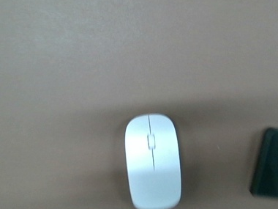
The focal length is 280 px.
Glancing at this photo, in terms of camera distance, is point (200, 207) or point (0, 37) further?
point (200, 207)

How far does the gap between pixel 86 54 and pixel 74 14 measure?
42 millimetres

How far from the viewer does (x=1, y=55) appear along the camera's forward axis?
30.6 centimetres

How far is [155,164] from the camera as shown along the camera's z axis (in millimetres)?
307

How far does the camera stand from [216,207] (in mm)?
338

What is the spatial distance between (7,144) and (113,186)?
12.8cm

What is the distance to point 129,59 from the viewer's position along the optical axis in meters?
0.310

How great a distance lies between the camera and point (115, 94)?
1.034 feet

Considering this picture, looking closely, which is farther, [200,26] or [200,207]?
[200,207]

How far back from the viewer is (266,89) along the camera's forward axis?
320 millimetres

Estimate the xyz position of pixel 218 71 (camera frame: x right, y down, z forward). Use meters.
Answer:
(0.089, -0.037, 0.315)

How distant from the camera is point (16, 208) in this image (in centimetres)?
33.0

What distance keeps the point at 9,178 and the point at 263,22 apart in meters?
0.333

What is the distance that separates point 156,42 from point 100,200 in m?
0.193

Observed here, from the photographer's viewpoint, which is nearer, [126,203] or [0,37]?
[0,37]

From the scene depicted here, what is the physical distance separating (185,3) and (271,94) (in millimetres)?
141

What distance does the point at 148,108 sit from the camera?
319mm

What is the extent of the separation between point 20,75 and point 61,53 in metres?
0.050

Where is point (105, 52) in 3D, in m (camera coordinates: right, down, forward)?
(-0.035, -0.055, 0.308)

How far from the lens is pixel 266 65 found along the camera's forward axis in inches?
12.45

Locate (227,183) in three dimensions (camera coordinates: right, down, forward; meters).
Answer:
(0.108, 0.096, 0.335)
